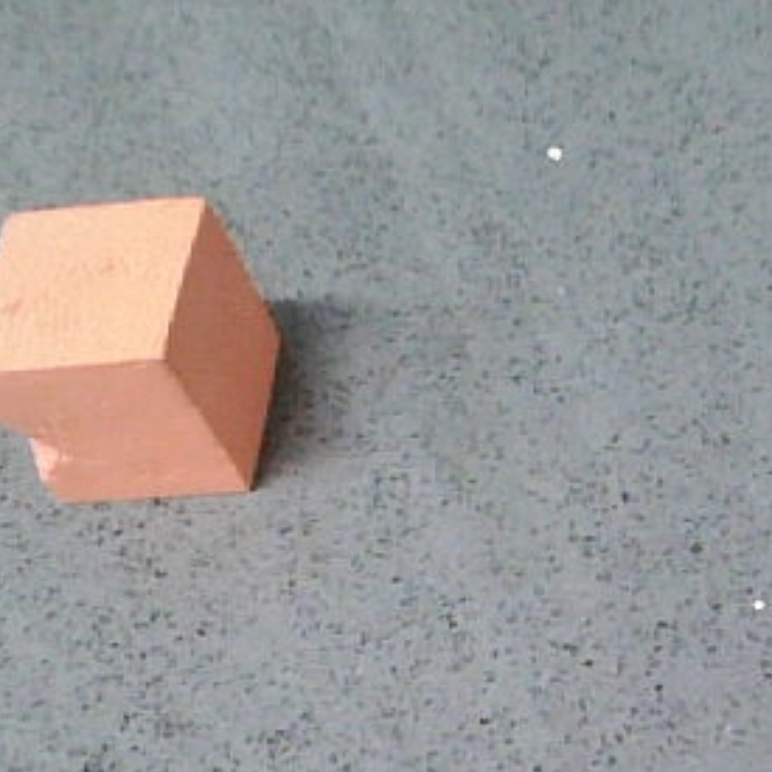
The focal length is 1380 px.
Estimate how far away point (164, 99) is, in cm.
51.4
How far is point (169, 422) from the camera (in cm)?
37.9
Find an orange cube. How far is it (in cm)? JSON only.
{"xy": [124, 332], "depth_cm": 36.2}
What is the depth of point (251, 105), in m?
0.504
